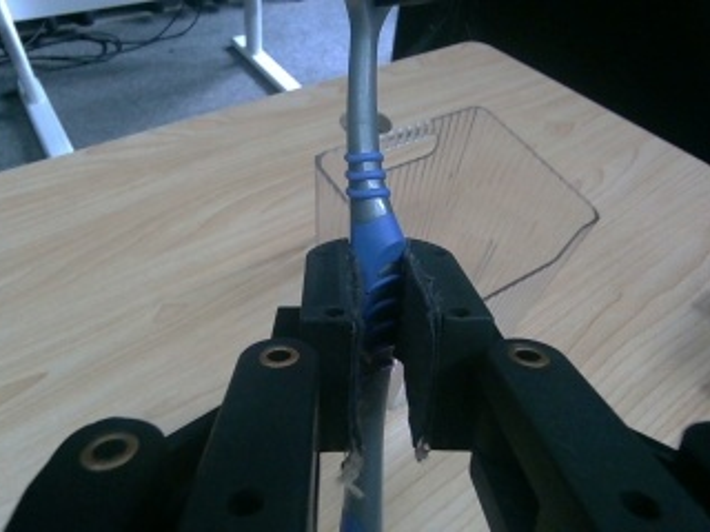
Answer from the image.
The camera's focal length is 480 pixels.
**Question:** Which one is deeper in the image, pixel x=495, y=96 or pixel x=464, y=315?
**Answer:** pixel x=495, y=96

**Question:** What's the depth of pixel x=313, y=76 in this frame, in cm? Digits only.
**Answer:** 173.2

**Question:** Less than 4cm between the lens and pixel x=302, y=344? Answer yes or no.
**Answer:** No.

**Question:** Find the depth of pixel x=611, y=271. In cm, please. Digits only.
**Answer:** 36.1

**Question:** how far away is pixel x=245, y=36 from the camera in this shot
In cm, please. Digits only.
**Answer:** 166.3

**Question:** camera to pixel x=597, y=380 distance pls
In cm, please. Digits only.
**Answer:** 29.7

**Question:** How far does pixel x=313, y=76 sit from pixel x=495, y=96, in cm? Digits only.
**Answer:** 134.3

